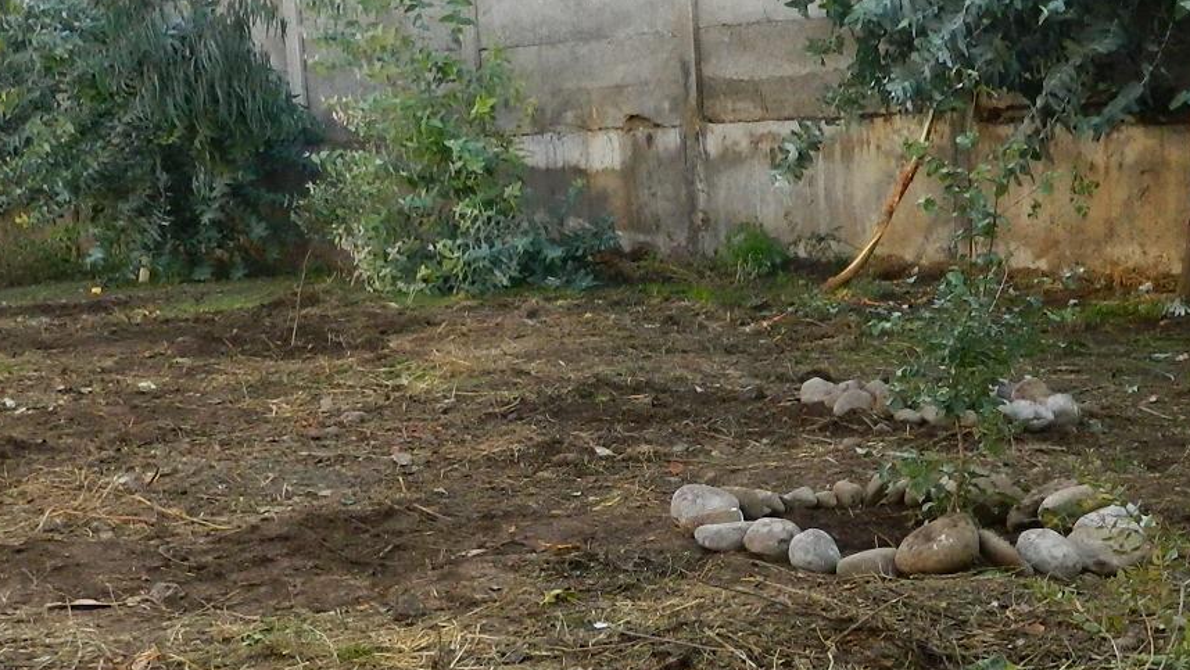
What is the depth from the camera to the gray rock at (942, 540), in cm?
405.9
